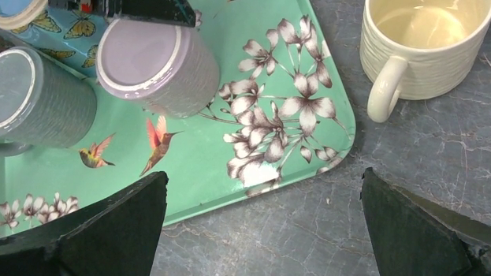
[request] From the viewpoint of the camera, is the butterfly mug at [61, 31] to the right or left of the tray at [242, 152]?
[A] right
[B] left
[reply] B
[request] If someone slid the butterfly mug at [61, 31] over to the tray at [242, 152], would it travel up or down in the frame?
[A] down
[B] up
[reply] A
